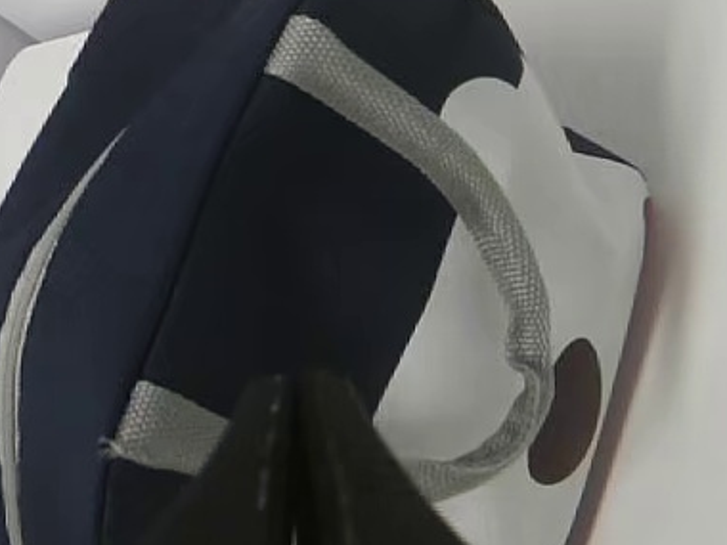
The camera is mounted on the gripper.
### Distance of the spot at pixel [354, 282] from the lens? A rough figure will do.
Roughly 28 centimeters

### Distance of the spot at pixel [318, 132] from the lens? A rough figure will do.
Roughly 27 centimeters

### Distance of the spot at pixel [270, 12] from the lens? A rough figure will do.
Roughly 27 centimeters

